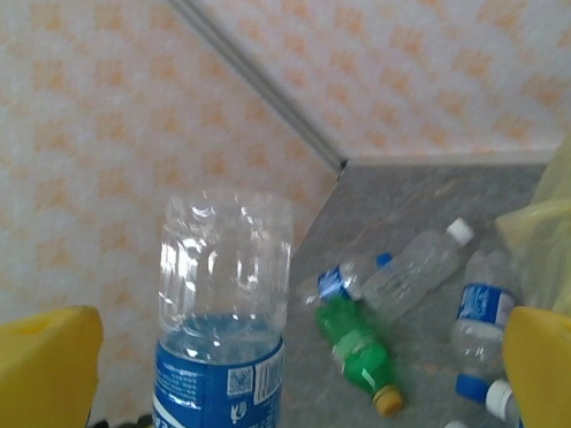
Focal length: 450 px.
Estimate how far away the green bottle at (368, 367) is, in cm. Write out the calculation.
True size ≈ 16.1 cm
Edges: (326, 304), (398, 411)
Size in pixels = √((398 − 326)² + (411 − 304)²) = 129 px
Distance from the camera = focal length × true size / size in pixels = 450 × 16.1 / 129 = 56.2 cm
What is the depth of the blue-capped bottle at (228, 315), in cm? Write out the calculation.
True size ≈ 6.0 cm
Edges: (158, 311), (285, 319)
Size in pixels = √((285 − 158)² + (319 − 311)²) = 127 px
Distance from the camera = focal length × true size / size in pixels = 450 × 6.0 / 127 = 21.3 cm
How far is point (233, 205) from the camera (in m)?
0.213
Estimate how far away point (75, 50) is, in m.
0.732
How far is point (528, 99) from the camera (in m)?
0.596
